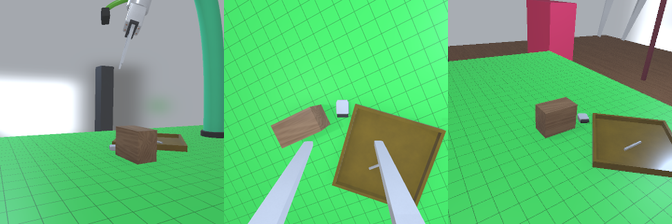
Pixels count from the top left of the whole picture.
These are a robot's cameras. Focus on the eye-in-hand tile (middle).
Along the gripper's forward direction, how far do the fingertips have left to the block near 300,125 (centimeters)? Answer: Around 15.3 cm
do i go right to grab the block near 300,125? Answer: No
